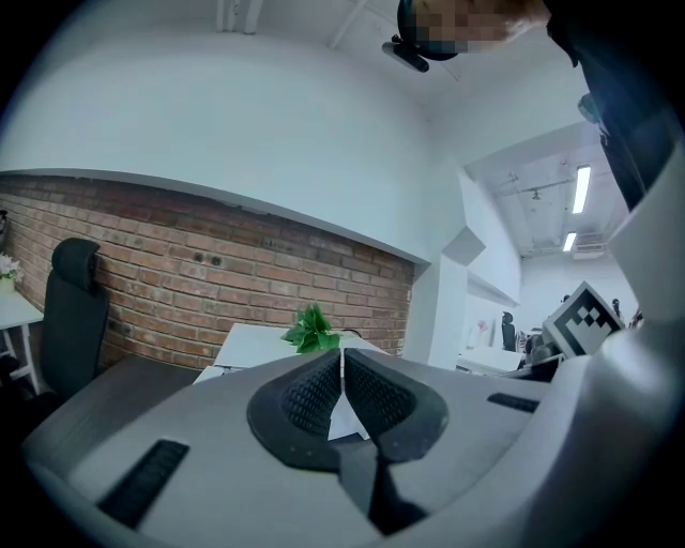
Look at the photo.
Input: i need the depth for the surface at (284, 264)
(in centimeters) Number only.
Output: 63.9
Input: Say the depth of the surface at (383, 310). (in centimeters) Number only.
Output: 87.4
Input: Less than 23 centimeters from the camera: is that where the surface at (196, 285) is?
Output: No.
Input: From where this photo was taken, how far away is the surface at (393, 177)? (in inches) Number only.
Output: 31.0
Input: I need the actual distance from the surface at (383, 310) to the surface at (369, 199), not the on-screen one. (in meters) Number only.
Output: 0.588
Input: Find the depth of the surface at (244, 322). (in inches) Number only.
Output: 21.6
